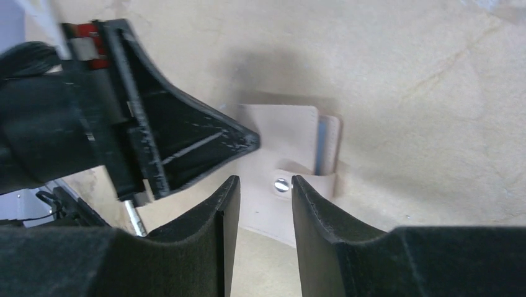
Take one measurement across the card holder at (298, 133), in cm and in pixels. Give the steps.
Real span ≈ 11.5 cm
Edge pixels: (286, 243), (289, 105)
Span in pixels = √((289 − 286)² + (243 − 105)²) = 138 px
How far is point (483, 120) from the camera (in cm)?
14.6
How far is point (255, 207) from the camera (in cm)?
24.0
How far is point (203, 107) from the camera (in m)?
0.17
